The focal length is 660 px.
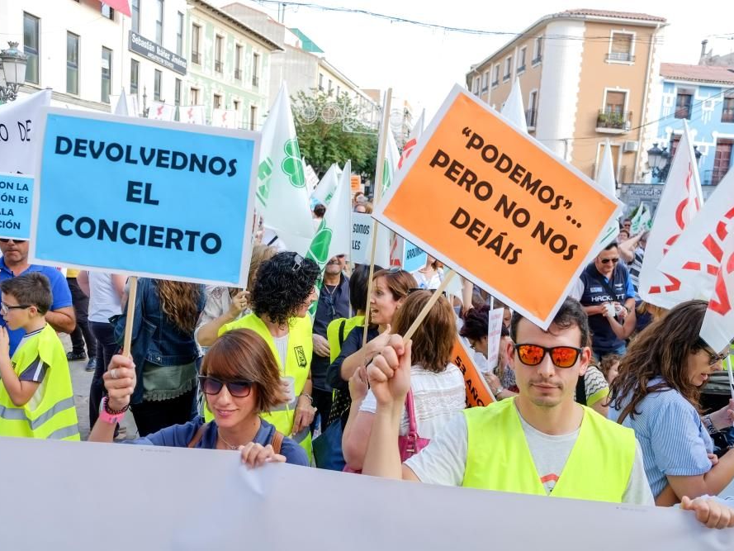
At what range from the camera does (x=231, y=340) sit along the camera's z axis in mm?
2349

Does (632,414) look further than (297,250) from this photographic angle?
No

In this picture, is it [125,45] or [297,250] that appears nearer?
[297,250]

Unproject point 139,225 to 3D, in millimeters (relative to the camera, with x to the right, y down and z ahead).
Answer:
(-707, -157, 2051)

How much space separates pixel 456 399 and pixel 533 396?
2.57ft

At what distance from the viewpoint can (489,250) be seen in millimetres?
1950

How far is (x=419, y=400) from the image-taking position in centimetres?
256

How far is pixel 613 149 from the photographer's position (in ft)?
130

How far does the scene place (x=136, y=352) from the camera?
347 cm

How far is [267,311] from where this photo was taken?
317cm

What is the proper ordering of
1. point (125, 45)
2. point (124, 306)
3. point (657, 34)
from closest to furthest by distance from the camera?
point (124, 306), point (125, 45), point (657, 34)

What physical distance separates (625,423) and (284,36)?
49091 millimetres

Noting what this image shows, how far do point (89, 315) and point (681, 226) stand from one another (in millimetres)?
4472

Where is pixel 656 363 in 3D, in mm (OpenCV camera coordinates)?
(1146, 349, 2580)

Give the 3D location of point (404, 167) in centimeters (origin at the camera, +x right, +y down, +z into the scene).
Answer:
(11, -32, 194)

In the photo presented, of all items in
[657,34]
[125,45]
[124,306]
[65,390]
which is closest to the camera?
[65,390]

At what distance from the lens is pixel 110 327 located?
502cm

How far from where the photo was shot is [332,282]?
5.57 metres

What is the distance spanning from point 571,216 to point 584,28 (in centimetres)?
4050

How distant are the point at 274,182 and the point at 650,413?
381 cm

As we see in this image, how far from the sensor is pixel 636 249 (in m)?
10.8

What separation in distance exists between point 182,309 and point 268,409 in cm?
131

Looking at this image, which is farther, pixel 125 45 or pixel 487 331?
pixel 125 45
